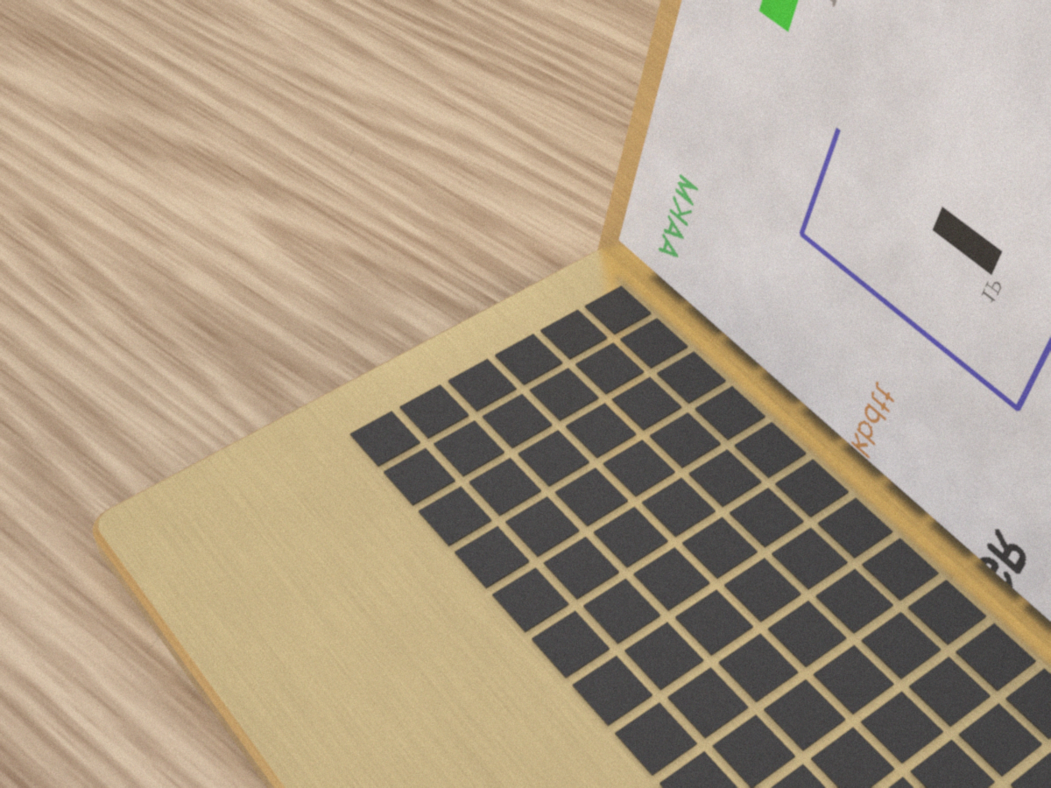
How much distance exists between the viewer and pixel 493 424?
0.531 m

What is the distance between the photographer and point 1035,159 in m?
0.431

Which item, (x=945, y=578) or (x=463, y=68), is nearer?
(x=945, y=578)

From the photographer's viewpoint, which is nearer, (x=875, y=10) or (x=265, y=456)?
(x=875, y=10)

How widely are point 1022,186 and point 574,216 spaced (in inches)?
8.28

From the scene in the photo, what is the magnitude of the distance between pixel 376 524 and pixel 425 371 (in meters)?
0.064

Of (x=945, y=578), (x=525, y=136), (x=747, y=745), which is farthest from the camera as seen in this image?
(x=525, y=136)

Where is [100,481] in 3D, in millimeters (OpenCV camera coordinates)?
(-135, 28, 531)

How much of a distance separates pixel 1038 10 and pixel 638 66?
272 mm

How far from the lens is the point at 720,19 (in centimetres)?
50.5

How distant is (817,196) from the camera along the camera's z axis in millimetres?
496

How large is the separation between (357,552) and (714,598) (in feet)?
0.350

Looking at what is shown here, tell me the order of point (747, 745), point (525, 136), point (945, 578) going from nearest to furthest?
point (747, 745), point (945, 578), point (525, 136)

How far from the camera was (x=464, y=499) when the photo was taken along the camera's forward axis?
1.677 feet

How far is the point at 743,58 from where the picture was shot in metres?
0.502

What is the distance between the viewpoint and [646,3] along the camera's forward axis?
0.701 m

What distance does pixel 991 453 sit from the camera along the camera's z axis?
47.3cm

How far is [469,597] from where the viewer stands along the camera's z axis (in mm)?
489

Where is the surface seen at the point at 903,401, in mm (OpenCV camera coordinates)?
(112, 2, 494)

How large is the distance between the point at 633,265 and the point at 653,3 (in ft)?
0.571

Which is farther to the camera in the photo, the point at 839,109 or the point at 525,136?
the point at 525,136

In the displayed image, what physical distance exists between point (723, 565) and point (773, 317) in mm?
84

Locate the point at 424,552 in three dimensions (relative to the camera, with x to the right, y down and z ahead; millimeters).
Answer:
(-30, 48, 499)
